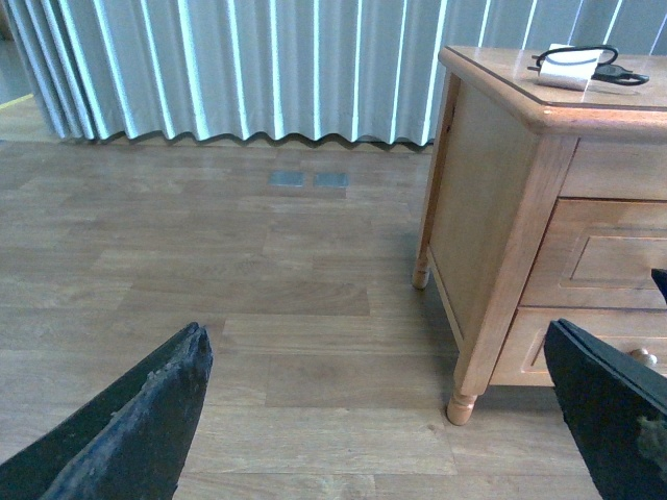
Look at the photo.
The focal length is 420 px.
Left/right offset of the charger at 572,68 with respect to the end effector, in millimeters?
Right 236 mm
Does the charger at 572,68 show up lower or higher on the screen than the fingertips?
Higher
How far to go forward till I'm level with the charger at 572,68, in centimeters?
38.2 cm
